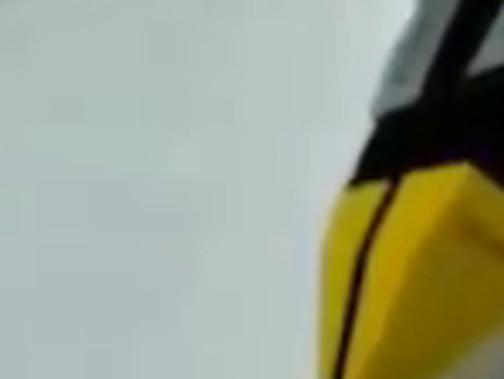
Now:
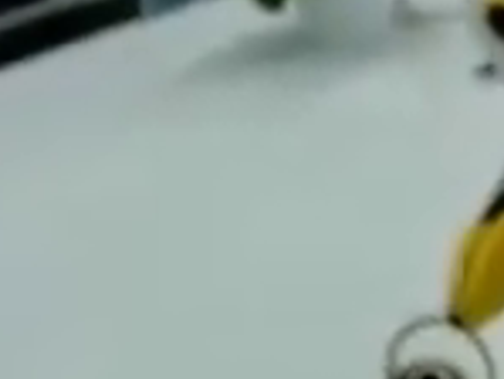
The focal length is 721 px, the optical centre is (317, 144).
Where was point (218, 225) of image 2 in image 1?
out of view
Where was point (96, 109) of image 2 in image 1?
out of view
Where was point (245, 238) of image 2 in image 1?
out of view
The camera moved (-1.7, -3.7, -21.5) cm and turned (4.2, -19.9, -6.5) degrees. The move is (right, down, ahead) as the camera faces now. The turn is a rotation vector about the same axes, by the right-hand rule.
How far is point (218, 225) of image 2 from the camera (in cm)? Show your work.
Match in image 1: out of view, so can't triangulate
Estimated depth ≈ 55.3 cm
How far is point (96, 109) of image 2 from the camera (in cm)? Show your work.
Match in image 1: out of view, so can't triangulate
Estimated depth ≈ 88.9 cm
